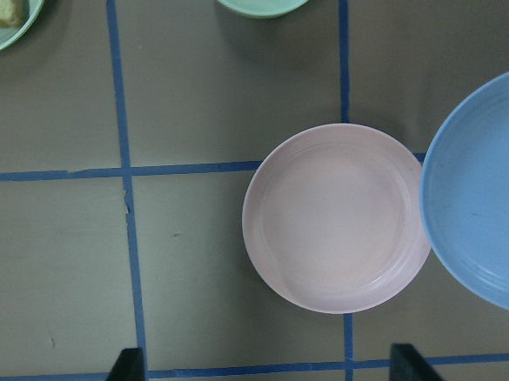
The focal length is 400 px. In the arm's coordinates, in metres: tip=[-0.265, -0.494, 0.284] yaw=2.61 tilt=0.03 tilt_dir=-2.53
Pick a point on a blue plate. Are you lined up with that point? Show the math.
Blue plate: pixel (465, 171)
Where the gripper would land: (242, 239)
Gap right in the picture ~ 0.224 m
Gap up in the picture ~ 0.070 m
Picture right, in the arm's axes = (cos(yaw), sin(yaw)) = (cos(2.61), sin(2.61)) = (-0.862, 0.507)
Picture up, in the arm's axes = (-sin(yaw), cos(yaw)) = (-0.507, -0.862)
Move = gap right * picture right + gap up * picture up = 0.224 * (-0.862, 0.507) + 0.070 * (-0.507, -0.862) = (-0.229, 0.053) m
New position = tip + move = (-0.265, -0.494) + (-0.229, 0.053) = (-0.494, -0.441) m
Length of the move = sqrt((-0.229)**2 + 0.053**2) = 0.235 m
Lined up (within 0.02 m)? 0.235 >= 0.02, so no
